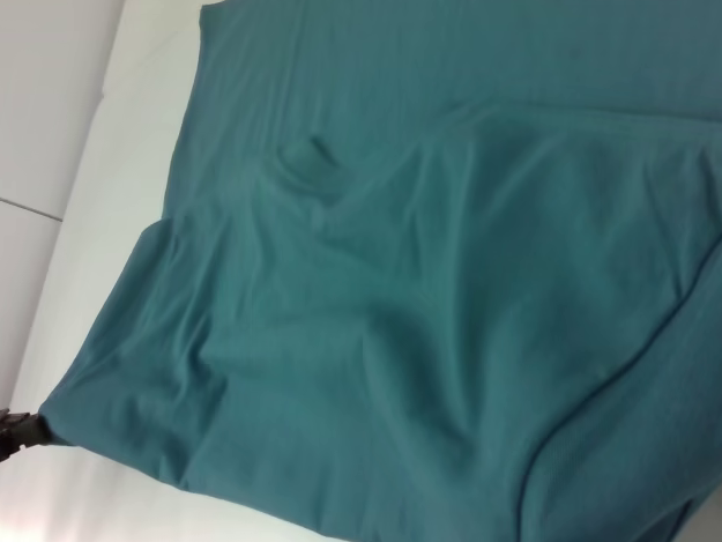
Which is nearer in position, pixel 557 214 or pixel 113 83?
pixel 557 214

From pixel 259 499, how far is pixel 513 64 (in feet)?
0.877

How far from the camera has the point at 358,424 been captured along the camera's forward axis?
0.344m

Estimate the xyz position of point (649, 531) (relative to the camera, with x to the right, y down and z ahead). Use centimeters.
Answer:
(9.4, 8.5, 22.9)

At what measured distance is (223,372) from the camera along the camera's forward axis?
465mm

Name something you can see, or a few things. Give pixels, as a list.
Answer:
- shirt (455, 296)

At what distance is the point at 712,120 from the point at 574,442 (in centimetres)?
12.5

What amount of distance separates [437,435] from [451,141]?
0.147 meters

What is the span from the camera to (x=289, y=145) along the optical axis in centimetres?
49.7

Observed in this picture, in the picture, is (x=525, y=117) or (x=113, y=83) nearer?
(x=525, y=117)

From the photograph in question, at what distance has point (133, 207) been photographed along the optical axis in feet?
2.432

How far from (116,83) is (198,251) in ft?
1.663

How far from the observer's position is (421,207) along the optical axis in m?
0.356

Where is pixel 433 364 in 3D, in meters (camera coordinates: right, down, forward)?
(0.033, 0.042, 0.312)

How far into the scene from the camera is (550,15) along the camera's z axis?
330 millimetres

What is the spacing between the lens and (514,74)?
338mm

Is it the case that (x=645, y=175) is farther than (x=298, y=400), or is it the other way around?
(x=298, y=400)

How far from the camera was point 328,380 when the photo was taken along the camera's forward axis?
372mm
